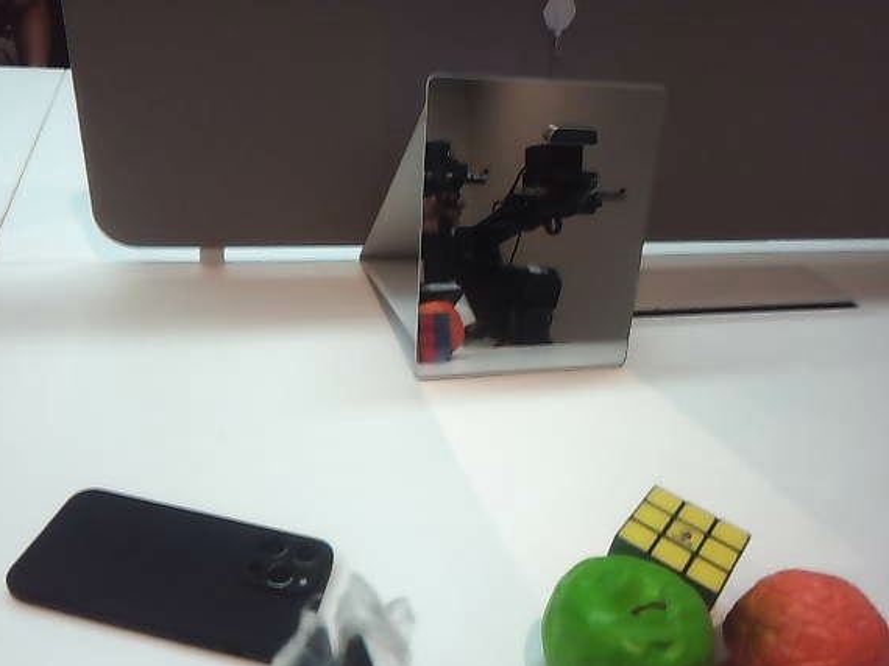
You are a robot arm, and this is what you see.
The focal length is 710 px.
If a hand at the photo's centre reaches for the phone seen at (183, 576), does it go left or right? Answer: left
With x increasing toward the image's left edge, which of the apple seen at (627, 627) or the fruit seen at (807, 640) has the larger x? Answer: the apple
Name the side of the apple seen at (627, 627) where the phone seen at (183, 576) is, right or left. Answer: left
